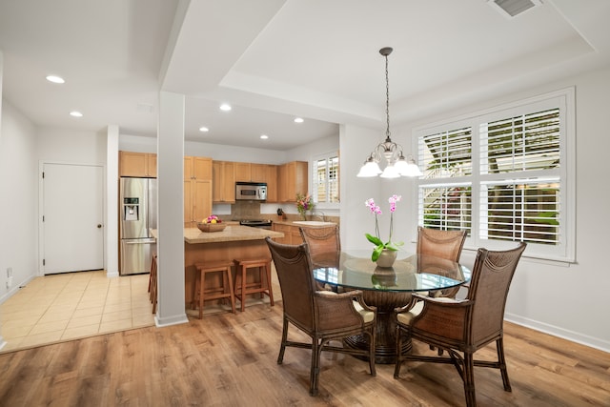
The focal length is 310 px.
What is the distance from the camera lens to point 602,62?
253cm

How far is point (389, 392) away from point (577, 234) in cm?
227

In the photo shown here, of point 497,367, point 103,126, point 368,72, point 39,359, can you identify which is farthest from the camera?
point 103,126

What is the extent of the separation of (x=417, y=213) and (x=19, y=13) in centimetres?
434

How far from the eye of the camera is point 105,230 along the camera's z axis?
5.59m

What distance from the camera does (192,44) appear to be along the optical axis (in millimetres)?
2195

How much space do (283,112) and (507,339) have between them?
133 inches

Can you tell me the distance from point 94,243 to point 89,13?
457 centimetres

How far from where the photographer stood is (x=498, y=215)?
3342mm

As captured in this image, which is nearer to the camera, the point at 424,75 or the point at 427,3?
the point at 427,3

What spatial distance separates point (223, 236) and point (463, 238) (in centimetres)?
248

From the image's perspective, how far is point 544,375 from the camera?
2.24 meters

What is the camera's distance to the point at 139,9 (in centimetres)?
208

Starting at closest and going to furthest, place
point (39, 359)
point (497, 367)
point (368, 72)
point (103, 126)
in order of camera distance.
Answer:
point (497, 367), point (39, 359), point (368, 72), point (103, 126)

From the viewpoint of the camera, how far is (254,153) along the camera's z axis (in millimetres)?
7133

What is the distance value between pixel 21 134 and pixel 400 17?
5161 mm

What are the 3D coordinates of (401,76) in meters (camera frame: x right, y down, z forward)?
(1.03, -1.34, 3.24)

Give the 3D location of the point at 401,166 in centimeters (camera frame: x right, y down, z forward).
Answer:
(78, -30, 246)

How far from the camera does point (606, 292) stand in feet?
8.60

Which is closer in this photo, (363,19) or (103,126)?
(363,19)

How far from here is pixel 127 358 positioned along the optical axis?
2459 mm

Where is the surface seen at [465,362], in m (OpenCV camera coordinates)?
(0.97, 0.96, 1.85)
